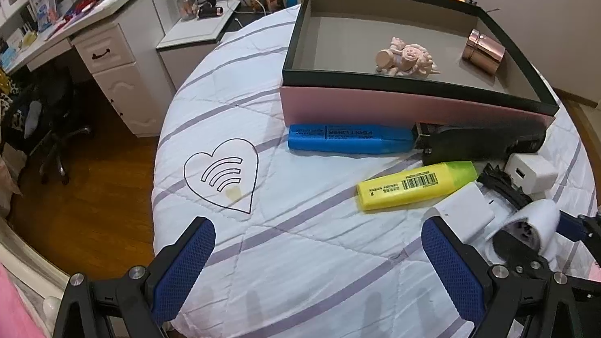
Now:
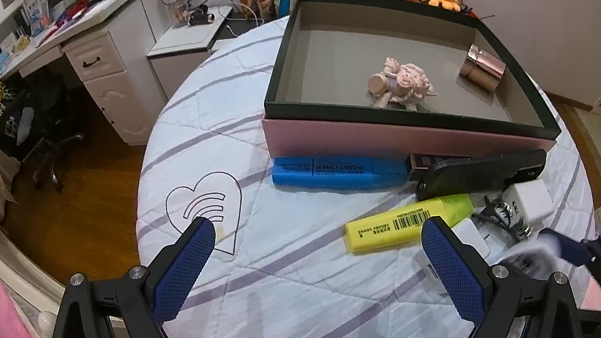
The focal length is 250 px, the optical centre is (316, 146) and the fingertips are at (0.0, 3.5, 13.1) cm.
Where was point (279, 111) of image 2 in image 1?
[295, 78]
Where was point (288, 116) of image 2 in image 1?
[303, 83]
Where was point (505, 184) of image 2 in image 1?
[506, 153]
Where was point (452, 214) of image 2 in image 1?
[457, 179]
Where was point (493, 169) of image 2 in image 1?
[495, 138]
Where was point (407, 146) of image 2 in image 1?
[413, 114]
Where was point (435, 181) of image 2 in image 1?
[440, 146]
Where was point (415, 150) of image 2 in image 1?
[421, 119]
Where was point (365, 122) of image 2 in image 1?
[374, 90]
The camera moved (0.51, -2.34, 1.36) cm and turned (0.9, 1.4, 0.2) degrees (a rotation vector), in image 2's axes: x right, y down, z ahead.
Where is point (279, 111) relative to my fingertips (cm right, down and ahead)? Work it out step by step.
Same point in image 1: (295, 78)
Lens distortion: small
Corrected for the turn = (295, 78) rotated by (-0.9, -1.4, -0.2) degrees = (289, 82)
Disparity in y = 82 - 111 = -29 px
Pixels from centre = 82 - 146 = -64 px
Depth = (focal length * move down - pixels from centre * move ahead) / disparity = (250 * (-2.34) - (-64) * 1.36) / (-29) = (-585 - (-87.04)) / (-29) = -497.96 / (-29) = 17.2 cm
Right of the camera = (x - centre x) * depth / focal length = (279 - 316) * 17.2 / 250 = -2.5 cm
Down from the camera = (y - centre y) * depth / focal length = (111 - 146) * 17.2 / 250 = -2.4 cm
Offset = (right, down, depth) - fingertips = (-2.5, -2.4, 17.2) - (0.0, 3.5, 13.1) = (-2.5, -5.9, 4.1) cm
Would closing now pinch that exact spot? no
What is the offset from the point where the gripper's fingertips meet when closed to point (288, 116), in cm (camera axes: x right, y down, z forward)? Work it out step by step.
Same point in image 1: (303, 83)
Lens distortion: small
Corrected for the turn = (303, 83) rotated by (-0.9, -1.4, -0.2) degrees = (297, 87)
Disparity in y = 87 - 116 = -29 px
Pixels from centre = 87 - 146 = -59 px
Depth = (focal length * move down - pixels from centre * move ahead) / disparity = (250 * (-2.34) - (-59) * 1.36) / (-29) = (-585 - (-80.24)) / (-29) = -504.76 / (-29) = 17.4 cm
Right of the camera = (x - centre x) * depth / focal length = (288 - 316) * 17.4 / 250 = -1.9 cm
Down from the camera = (y - centre y) * depth / focal length = (116 - 146) * 17.4 / 250 = -2.1 cm
Offset = (right, down, depth) - fingertips = (-1.9, -2.1, 17.4) - (0.0, 3.5, 13.1) = (-1.9, -5.6, 4.3) cm
Would closing now pinch that exact spot? no
